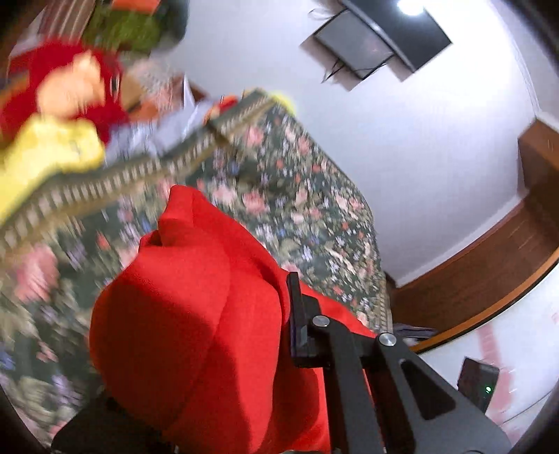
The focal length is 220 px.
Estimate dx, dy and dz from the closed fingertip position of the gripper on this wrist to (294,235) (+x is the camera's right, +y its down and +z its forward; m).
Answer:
(0.029, -0.014, 0.300)

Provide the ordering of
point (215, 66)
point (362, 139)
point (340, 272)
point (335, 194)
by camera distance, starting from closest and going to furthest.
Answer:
point (340, 272) < point (335, 194) < point (215, 66) < point (362, 139)

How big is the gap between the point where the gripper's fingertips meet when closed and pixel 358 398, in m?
0.09

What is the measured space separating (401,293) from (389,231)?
881 millimetres

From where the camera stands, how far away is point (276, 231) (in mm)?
415

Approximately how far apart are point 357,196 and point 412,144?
898 millimetres

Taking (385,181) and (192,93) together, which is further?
(385,181)

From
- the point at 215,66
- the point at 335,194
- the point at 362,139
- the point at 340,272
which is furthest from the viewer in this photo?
the point at 362,139

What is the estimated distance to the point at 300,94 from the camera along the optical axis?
3.564 feet

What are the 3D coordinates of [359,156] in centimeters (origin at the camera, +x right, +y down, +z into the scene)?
(52.6, -45.8, 130.2)

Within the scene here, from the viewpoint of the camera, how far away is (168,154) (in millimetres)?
321

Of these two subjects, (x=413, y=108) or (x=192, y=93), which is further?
(x=413, y=108)

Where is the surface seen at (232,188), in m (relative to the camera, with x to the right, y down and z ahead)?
(-0.094, -0.073, 0.414)

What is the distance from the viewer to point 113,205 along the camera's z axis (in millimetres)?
239

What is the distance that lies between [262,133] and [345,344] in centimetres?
44.0

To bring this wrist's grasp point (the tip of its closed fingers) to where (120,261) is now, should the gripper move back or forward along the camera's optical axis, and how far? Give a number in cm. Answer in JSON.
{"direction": "forward", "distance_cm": 7.4}

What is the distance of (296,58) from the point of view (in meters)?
0.94

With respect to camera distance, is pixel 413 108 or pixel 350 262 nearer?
pixel 350 262

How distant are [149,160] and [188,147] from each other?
0.08 m

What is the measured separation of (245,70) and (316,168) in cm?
90.0

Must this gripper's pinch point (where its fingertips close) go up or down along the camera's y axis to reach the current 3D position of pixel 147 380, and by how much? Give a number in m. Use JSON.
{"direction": "down", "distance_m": 0.024}

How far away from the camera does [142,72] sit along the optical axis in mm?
496

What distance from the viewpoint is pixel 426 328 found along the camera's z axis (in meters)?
1.37

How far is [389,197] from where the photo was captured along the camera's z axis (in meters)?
1.47

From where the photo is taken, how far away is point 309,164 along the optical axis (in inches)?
22.49

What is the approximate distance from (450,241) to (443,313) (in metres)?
0.73

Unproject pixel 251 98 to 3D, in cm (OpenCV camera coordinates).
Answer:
(-6.5, -29.4, 43.1)
